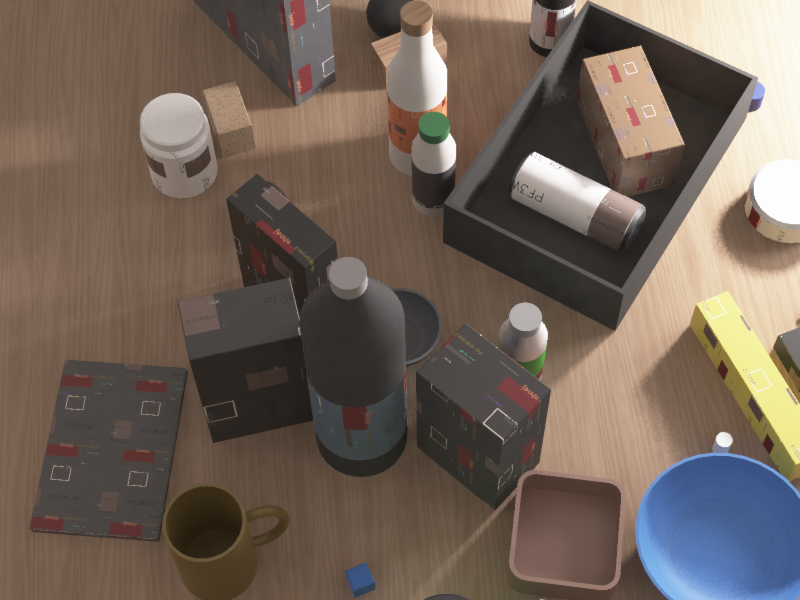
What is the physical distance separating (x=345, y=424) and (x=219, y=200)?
363 millimetres

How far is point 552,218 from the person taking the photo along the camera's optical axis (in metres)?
1.605

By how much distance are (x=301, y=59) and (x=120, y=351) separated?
0.359 metres

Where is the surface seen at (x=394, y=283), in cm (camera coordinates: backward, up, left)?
(-159.3, 1.7, 0.6)

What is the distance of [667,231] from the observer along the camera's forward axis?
1559 mm

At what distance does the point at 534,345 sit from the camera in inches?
57.29

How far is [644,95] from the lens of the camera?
5.270 ft

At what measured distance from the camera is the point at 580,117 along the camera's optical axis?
168.6cm

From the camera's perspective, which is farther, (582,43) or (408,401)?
(582,43)

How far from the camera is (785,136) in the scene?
1674mm

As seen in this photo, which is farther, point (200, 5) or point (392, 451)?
point (200, 5)

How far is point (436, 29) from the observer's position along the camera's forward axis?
1.701m

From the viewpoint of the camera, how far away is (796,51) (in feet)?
5.672

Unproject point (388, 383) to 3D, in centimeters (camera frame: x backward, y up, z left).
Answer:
(-134.0, -7.1, 1.0)

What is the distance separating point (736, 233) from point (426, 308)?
0.335 m

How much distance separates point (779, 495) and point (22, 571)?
70.3 centimetres

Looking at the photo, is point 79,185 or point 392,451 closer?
point 392,451
